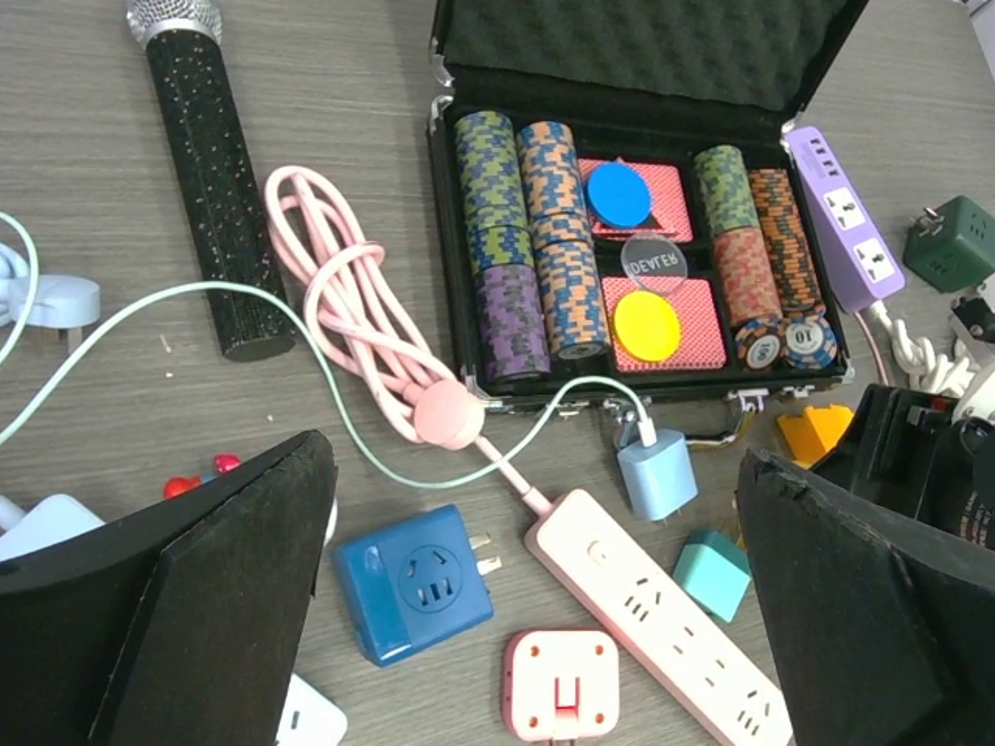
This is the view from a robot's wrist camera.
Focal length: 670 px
**If the gripper pulled the blue cube socket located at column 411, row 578 sideways toward itself, which way would the blue cube socket slide, right or left, from the camera's view?**
right

**Dragging a cursor across the photo from the left edge to the right edge, which would it pass first, the blue cube socket or the pink adapter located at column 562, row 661?**
the blue cube socket

**Which of the pink power strip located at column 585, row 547 or the pink adapter sits with a smaller gap to the image's lower border?**
the pink adapter

**In image coordinates where y increases downward, which object has the bigger y value: the pink adapter or the pink power strip?**
the pink adapter

